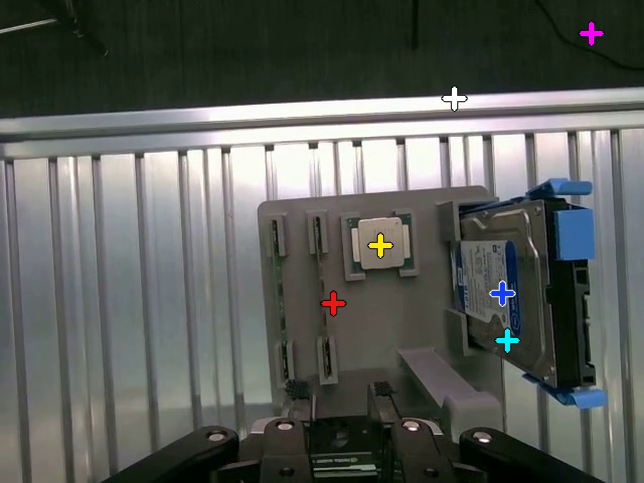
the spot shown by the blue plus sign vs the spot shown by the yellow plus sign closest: spot shown by the blue plus sign
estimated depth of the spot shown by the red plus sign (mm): 353
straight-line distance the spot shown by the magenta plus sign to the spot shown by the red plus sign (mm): 1426
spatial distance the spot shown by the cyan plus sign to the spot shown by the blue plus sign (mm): 31
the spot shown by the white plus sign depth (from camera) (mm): 363
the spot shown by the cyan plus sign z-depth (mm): 255
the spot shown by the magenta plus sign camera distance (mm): 1243
